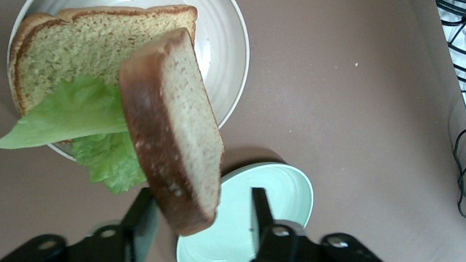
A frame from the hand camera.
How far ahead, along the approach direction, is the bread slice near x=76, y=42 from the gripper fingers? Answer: 7.5 cm
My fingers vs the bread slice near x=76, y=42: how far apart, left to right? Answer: Left: 9.8 cm
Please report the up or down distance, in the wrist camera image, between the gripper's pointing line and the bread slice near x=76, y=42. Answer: Up: 8.7 cm
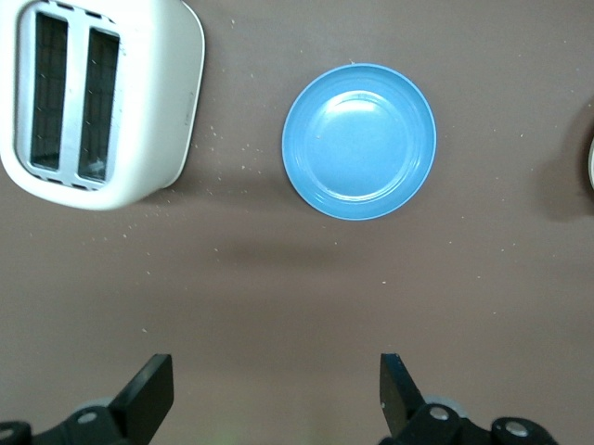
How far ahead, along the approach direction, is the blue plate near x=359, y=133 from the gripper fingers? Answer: 32.7 cm
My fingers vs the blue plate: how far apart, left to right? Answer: Right: 8.8 cm
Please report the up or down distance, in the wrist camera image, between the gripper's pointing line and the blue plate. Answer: Up: 15.7 cm
